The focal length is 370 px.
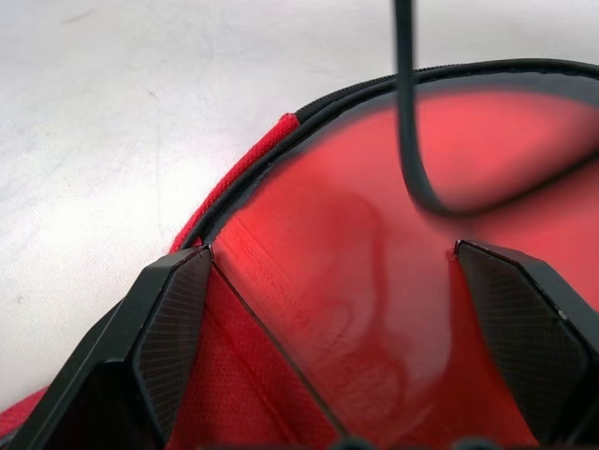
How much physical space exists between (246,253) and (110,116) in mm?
91

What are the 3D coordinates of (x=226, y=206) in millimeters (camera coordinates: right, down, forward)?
(-20, -5, 109)

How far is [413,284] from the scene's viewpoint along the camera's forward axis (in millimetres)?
99

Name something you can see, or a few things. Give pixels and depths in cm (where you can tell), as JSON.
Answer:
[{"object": "thin black cable", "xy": [412, 141]}, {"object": "table tennis paddle", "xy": [375, 310], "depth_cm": 9.5}]

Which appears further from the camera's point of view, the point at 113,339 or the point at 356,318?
the point at 356,318

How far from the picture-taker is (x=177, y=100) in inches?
5.98

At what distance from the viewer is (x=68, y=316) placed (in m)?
0.102

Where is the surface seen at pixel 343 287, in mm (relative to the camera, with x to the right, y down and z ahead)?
(13, 17, 98)

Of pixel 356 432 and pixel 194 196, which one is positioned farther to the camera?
pixel 194 196

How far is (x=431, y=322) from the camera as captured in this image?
0.309 feet

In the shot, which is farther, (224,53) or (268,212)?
(224,53)

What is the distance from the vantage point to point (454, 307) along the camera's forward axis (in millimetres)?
96

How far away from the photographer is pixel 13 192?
126 millimetres

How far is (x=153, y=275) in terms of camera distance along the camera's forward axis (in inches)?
2.97

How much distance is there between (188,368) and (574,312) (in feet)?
0.244

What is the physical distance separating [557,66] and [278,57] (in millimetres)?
112

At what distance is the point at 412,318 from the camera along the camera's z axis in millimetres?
95
